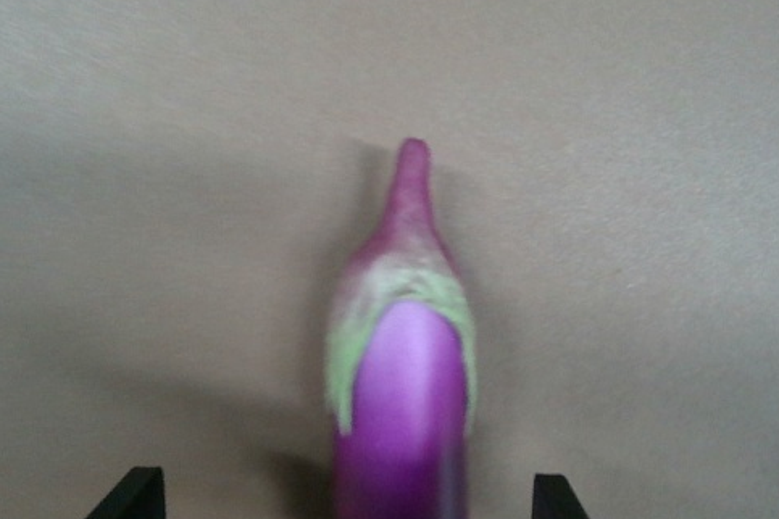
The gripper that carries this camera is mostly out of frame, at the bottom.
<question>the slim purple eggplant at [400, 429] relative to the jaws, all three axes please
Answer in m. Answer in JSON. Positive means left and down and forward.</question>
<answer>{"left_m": -0.013, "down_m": -0.027, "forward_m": -0.014}</answer>
